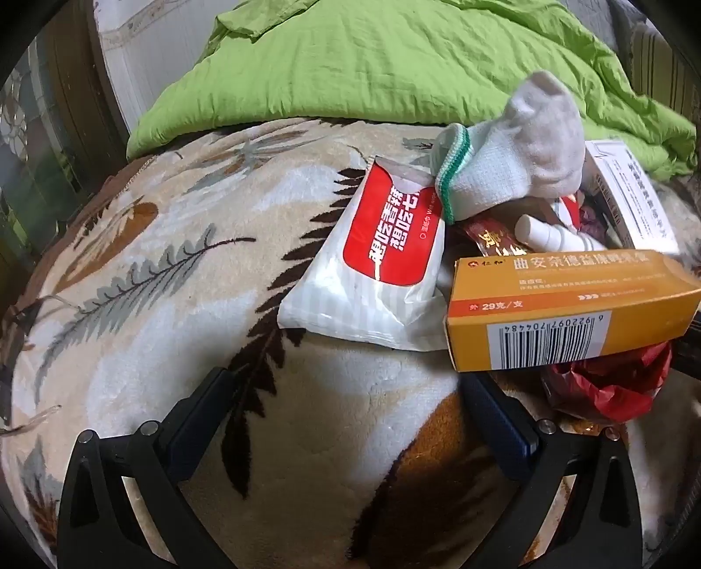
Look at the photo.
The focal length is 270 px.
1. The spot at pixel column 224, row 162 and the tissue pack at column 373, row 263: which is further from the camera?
the spot at pixel column 224, row 162
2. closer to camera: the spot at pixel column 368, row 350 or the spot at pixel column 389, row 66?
the spot at pixel column 368, row 350
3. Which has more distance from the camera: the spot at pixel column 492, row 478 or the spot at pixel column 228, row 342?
the spot at pixel column 228, row 342
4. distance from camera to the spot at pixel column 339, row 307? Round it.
around 0.10 m
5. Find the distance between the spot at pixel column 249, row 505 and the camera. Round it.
around 0.07 m
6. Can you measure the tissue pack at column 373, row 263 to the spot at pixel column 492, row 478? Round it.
around 0.10 m
